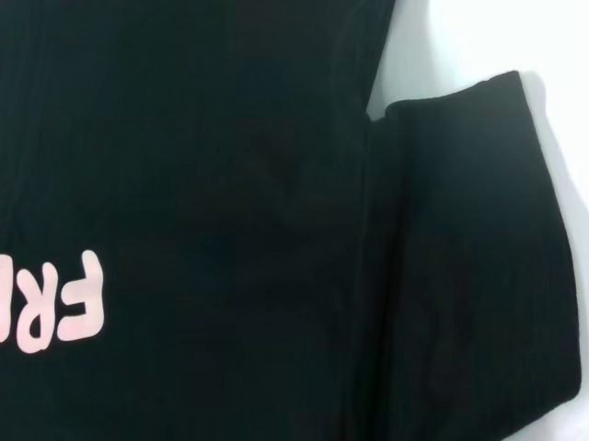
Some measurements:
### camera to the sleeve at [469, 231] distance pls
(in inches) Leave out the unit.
8.3

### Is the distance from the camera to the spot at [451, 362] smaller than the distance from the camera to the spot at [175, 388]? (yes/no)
yes

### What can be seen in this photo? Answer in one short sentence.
A black T-shirt with pale pink lettering lies on a white surface.

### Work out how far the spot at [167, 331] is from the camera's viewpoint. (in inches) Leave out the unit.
10.7

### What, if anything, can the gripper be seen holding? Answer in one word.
Nothing

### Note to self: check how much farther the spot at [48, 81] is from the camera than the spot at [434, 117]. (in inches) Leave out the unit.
5.7

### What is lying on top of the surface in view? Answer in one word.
Shirt

